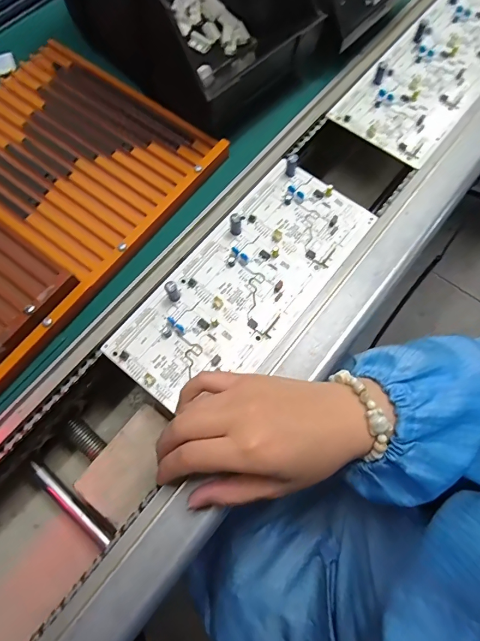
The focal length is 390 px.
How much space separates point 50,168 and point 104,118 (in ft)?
0.236

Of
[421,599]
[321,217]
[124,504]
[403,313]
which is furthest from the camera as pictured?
[403,313]

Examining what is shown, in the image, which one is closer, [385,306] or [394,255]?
[394,255]

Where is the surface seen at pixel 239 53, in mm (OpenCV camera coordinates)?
(0, -291, 427)

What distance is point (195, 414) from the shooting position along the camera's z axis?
0.823 ft

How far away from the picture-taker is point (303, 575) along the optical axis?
15.33 inches

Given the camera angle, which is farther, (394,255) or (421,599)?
(394,255)

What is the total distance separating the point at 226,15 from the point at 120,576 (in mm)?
535

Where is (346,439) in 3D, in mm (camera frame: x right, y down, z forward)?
(69, 77, 254)

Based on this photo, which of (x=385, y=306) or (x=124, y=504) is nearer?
(x=124, y=504)

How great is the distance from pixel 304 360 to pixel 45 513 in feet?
0.960

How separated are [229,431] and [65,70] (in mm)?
398

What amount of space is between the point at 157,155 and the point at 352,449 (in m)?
0.304

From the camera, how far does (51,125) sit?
377 mm

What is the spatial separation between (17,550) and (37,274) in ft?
0.838

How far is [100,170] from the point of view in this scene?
0.363 m

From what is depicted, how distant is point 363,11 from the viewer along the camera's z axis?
0.390 metres

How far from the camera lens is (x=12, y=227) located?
0.327 m

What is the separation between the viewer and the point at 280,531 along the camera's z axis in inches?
16.80

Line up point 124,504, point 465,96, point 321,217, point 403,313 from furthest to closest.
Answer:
point 403,313 > point 465,96 > point 321,217 > point 124,504

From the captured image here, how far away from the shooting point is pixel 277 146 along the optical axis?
1.297 feet

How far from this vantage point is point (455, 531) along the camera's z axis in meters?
0.256

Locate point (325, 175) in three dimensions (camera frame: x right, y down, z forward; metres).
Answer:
(0.117, -0.197, 0.532)
